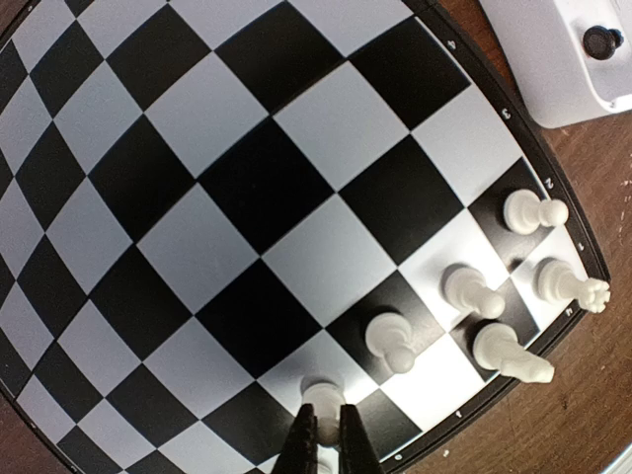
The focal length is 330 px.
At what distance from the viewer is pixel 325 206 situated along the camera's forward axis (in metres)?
0.104

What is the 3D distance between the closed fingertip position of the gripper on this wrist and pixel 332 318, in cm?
3.3

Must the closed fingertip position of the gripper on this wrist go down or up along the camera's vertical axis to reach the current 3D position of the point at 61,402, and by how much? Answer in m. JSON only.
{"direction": "down", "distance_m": 0.020}

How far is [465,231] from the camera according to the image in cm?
10.7

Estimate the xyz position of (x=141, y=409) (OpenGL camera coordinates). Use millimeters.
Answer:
(-75, -66, -111)

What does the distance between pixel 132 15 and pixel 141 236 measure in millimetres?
86

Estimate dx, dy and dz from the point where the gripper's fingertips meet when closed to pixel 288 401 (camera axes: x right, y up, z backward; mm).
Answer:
(-14, -3, -19)

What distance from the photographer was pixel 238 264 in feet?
0.344

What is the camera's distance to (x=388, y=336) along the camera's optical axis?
10.3 cm

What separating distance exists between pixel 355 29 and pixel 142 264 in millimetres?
109

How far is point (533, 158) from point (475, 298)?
0.194 ft

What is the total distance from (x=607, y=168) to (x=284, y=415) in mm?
188

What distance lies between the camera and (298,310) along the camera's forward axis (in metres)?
0.108

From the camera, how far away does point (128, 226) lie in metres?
0.101

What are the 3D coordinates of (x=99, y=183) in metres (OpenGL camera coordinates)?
(-0.081, 0.023, -0.099)

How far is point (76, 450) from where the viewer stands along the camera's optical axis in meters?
0.114

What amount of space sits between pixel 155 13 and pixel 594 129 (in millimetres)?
200

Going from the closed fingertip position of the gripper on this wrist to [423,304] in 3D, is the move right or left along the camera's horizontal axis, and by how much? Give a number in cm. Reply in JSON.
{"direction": "right", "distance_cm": 3.2}

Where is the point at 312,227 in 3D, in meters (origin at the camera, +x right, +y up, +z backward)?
(-0.004, 0.006, -0.104)

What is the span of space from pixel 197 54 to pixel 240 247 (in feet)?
0.224

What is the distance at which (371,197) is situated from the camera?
104 millimetres

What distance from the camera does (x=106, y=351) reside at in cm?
10.7
